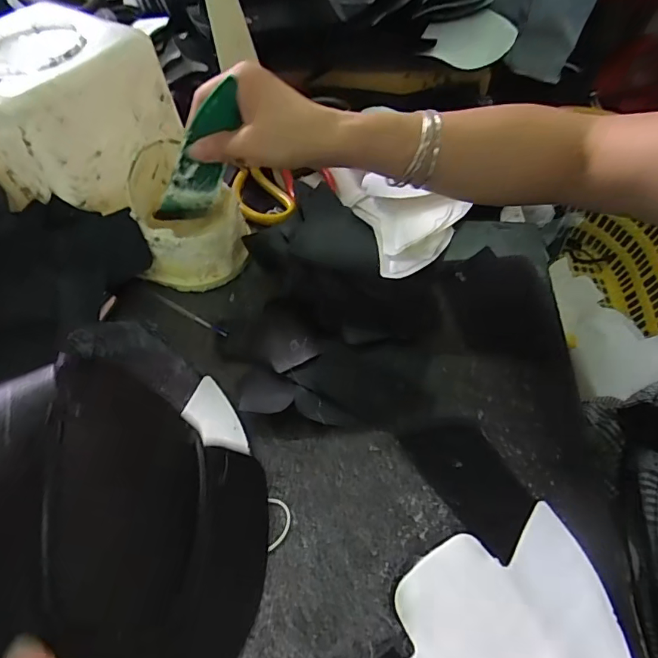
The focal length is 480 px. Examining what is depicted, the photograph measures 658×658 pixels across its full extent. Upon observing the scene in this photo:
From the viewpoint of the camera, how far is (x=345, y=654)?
29.5cm

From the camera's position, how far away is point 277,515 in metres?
0.341

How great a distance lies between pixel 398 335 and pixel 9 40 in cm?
41.3

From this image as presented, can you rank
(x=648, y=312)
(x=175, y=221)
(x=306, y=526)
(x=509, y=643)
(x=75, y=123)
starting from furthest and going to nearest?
(x=648, y=312), (x=175, y=221), (x=75, y=123), (x=306, y=526), (x=509, y=643)

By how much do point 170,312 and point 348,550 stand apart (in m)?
0.251

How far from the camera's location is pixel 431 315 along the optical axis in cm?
41.5

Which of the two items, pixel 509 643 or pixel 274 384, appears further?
pixel 274 384

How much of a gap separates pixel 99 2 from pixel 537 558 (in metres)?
0.651

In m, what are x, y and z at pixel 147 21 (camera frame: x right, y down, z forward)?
(-0.232, -0.393, 0.613)

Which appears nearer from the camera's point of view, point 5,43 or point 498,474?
point 498,474

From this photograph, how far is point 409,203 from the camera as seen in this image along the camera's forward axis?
0.470 metres

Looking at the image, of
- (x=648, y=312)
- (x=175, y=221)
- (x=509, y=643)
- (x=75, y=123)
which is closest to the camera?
(x=509, y=643)

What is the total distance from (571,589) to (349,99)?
0.582 meters

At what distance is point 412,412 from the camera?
374 millimetres

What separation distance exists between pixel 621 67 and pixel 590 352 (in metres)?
1.120

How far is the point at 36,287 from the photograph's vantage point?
1.259 ft

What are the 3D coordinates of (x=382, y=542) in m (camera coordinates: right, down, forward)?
(0.037, 0.148, 0.329)

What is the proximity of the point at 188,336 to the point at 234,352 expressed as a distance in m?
0.046

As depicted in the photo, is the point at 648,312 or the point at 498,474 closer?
the point at 498,474

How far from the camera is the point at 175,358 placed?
40.6 cm

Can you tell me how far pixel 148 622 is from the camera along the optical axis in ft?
0.593

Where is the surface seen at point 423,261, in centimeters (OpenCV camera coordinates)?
(8.9, -6.3, 44.8)

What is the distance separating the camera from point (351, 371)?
1.263 feet
